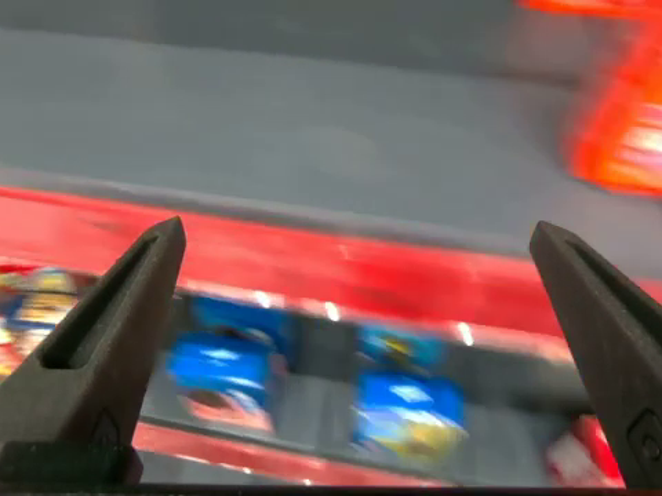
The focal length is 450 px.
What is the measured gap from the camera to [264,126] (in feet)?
0.786

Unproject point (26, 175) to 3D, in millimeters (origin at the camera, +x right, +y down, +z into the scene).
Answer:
(-147, -35, 215)

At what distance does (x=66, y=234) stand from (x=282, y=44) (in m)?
0.177

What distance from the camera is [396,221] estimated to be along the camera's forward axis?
196 millimetres

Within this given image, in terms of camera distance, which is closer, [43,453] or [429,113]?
[43,453]

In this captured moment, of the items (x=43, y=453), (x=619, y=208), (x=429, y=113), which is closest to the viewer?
(x=43, y=453)

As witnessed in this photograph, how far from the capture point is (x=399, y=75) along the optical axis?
272 mm

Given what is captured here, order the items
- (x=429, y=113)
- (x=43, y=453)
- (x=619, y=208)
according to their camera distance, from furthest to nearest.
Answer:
(x=429, y=113), (x=619, y=208), (x=43, y=453)

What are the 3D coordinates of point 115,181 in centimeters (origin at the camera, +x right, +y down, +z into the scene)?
(-10.3, -3.2, 21.3)

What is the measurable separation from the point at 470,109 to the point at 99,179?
196 mm

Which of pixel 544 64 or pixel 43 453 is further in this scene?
pixel 544 64

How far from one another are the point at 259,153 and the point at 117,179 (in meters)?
0.069

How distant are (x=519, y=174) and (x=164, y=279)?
173 mm

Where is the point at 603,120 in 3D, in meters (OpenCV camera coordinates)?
(0.120, -0.056, 0.198)

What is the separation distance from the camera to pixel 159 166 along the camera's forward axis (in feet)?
0.720

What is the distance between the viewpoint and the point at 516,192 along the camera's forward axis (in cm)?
20.7

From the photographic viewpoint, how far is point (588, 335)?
0.097 m

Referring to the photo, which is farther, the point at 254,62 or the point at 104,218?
the point at 254,62

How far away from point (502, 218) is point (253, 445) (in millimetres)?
447

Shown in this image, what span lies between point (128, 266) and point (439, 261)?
13.4 cm

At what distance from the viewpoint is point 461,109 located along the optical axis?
24.9cm

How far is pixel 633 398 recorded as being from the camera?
0.082m

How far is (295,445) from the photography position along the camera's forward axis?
0.506m
